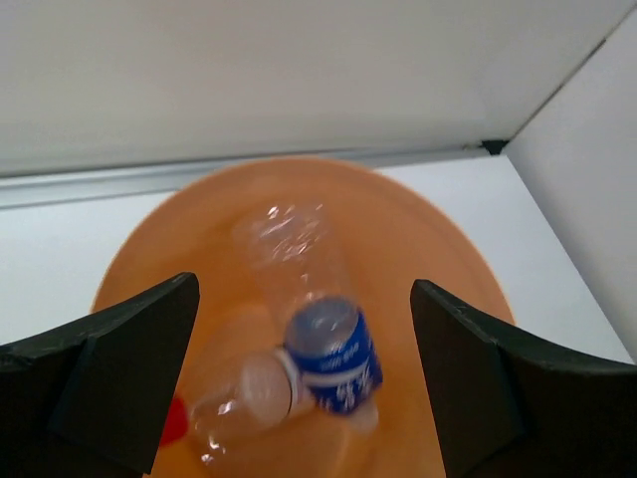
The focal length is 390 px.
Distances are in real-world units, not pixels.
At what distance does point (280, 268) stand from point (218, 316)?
0.072 m

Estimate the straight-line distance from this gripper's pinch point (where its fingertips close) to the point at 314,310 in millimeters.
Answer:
157

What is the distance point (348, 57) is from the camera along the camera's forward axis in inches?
17.41

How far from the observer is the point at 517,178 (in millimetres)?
663

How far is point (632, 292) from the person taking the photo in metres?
0.547

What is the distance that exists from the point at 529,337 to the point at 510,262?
0.532 meters

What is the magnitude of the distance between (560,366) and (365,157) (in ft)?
1.846

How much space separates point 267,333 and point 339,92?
0.309 metres

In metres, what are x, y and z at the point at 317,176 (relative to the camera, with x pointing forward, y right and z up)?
(0.264, -0.001, 0.044)

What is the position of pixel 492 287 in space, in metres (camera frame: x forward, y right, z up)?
(0.244, 0.109, -0.028)

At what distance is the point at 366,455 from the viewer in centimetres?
33.2

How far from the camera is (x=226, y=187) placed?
0.802ft

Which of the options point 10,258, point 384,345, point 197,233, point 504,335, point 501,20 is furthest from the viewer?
point 501,20

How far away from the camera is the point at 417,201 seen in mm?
259

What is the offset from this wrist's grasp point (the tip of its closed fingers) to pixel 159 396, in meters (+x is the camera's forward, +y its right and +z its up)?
(-0.032, -0.042, -0.030)

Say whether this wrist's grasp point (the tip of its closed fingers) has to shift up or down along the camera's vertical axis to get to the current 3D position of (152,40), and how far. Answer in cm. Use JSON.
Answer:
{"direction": "up", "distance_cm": 20.5}

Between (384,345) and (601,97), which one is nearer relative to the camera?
(384,345)

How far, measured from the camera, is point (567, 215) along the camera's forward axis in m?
0.626

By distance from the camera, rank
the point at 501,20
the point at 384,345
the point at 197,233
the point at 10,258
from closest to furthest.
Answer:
the point at 197,233, the point at 384,345, the point at 10,258, the point at 501,20

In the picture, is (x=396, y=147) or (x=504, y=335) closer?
(x=504, y=335)

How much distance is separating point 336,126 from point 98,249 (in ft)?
1.116

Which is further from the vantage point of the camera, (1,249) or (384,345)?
(1,249)

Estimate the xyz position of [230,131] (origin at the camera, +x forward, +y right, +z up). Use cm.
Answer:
(49.7, -11.2, 14.1)

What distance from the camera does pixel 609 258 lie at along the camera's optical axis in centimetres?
57.2

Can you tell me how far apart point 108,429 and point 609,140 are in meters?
0.684

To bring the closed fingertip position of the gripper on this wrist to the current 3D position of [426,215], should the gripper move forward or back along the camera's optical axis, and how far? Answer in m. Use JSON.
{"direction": "forward", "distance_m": 0.112}

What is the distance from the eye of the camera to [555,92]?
617 mm
